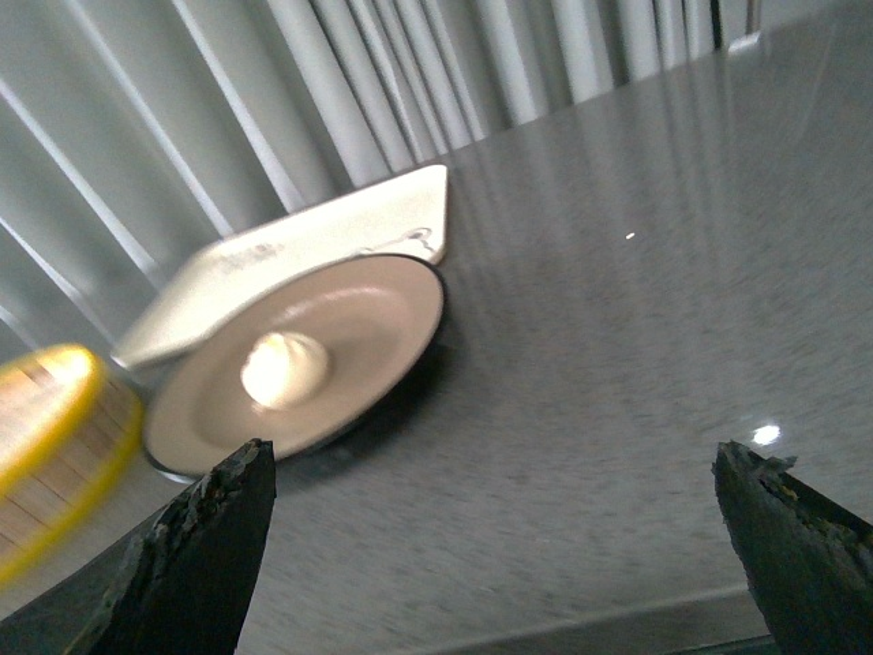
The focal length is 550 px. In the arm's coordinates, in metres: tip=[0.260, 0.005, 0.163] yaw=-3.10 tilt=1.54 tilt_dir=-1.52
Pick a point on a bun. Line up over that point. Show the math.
Bun: pixel (283, 367)
Where the gripper would land: below the image
Offset right in the image ≈ -0.143 m
Offset up in the image ≈ 0.209 m
Image right, in the arm's axes = (cos(yaw), sin(yaw)) = (cos(-3.10), sin(-3.10)) = (-0.999, -0.042)
Image up, in the arm's axes = (-sin(yaw), cos(yaw)) = (0.042, -0.999)
Move = offset right × image right + offset up × image up = -0.143 × (-0.999, -0.042) + 0.209 × (0.042, -0.999) = (0.152, -0.203) m
Goal = tip + move = (0.260, 0.005) + (0.152, -0.203) = (0.412, -0.198) m
Length of the move = √(0.152² + (-0.203)²) = 0.254 m
Lined up to begin with (within 0.02 m)? 0.254 ≥ 0.02, so no
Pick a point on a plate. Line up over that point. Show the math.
Plate: pixel (367, 328)
Where the gripper would land: below the image
Offset right in the image ≈ -0.103 m
Offset up in the image ≈ 0.273 m
Image right, in the arm's axes = (cos(yaw), sin(yaw)) = (cos(-3.10), sin(-3.10)) = (-0.999, -0.042)
Image up, in the arm's axes = (-sin(yaw), cos(yaw)) = (0.042, -0.999)
Move = offset right × image right + offset up × image up = -0.103 × (-0.999, -0.042) + 0.273 × (0.042, -0.999) = (0.114, -0.268) m
Goal = tip + move = (0.260, 0.005) + (0.114, -0.268) = (0.374, -0.263) m
Length of the move = √(0.114² + (-0.268)²) = 0.291 m
Lined up to begin with (within 0.02 m)? 0.291 ≥ 0.02, so no
